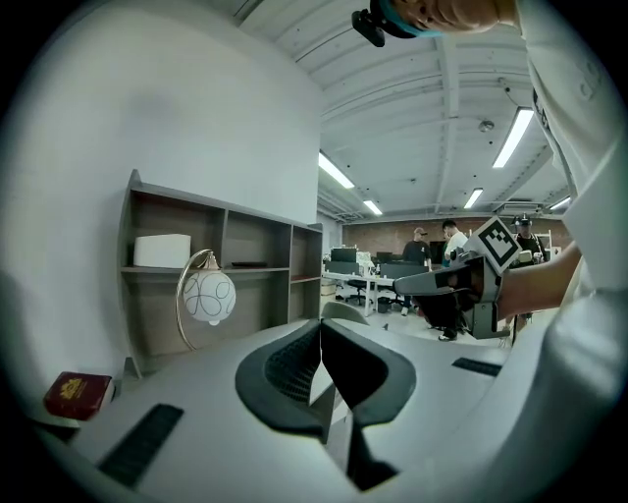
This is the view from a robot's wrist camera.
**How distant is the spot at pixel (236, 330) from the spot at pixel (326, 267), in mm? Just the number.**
2805

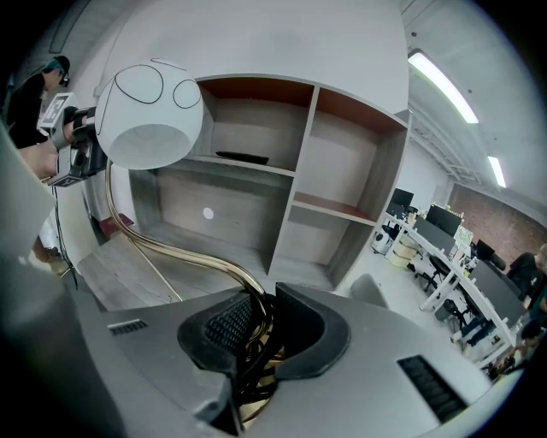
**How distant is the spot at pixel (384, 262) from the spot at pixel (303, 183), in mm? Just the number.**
2568

